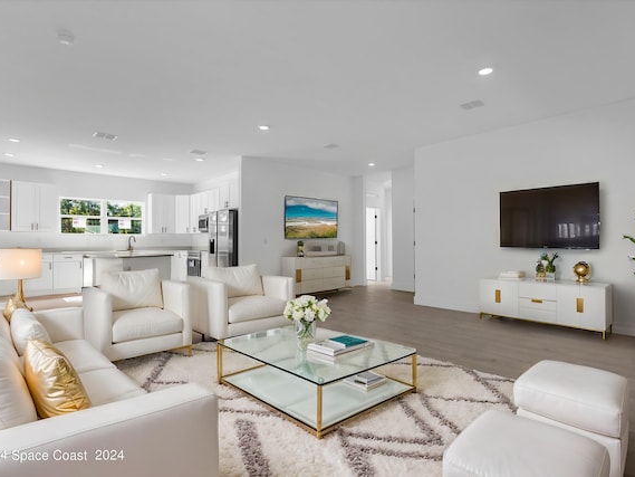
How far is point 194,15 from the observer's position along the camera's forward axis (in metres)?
2.55

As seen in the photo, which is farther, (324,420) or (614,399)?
(324,420)

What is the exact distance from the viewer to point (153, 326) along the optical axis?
10.5 feet

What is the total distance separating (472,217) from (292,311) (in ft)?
12.7

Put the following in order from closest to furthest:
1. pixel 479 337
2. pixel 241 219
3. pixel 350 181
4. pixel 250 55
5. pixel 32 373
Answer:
1. pixel 32 373
2. pixel 250 55
3. pixel 479 337
4. pixel 241 219
5. pixel 350 181

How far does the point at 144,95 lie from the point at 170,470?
3849mm

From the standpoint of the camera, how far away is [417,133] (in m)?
5.35

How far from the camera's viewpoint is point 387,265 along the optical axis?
10.3m

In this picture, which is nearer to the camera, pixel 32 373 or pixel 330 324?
pixel 32 373

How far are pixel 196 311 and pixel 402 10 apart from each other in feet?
10.8

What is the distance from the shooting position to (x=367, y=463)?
5.97 feet

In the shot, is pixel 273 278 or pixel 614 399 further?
pixel 273 278

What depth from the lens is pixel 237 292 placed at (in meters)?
4.19

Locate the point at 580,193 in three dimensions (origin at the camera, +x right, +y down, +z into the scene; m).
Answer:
(3.23, -0.55, 4.39)

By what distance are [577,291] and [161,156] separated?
681cm

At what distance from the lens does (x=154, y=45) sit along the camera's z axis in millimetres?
2943

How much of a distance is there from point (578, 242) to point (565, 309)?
85 centimetres

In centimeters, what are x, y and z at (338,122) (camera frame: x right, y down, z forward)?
(29, -155, 486)

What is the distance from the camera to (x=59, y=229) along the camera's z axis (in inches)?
315

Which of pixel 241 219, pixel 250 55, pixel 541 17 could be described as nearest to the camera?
pixel 541 17

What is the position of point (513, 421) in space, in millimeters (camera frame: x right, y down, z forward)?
(796, 742, 1457)

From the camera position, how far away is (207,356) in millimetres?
3444

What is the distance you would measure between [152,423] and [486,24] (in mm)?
3153
